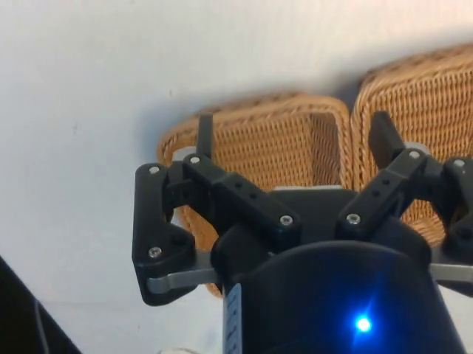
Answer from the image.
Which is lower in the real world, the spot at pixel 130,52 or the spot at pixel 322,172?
The spot at pixel 130,52.
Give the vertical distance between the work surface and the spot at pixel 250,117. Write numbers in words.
Sixty-two millimetres.
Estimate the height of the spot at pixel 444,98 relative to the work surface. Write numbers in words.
Fifteen millimetres.
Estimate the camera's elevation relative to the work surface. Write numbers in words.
Four hundred twenty-one millimetres.
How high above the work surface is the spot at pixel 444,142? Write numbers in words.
Fifteen millimetres.
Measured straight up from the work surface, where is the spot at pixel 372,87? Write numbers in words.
Sixty-seven millimetres.
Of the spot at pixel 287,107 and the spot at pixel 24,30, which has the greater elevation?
The spot at pixel 287,107.
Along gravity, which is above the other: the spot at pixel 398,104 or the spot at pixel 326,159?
The spot at pixel 326,159.
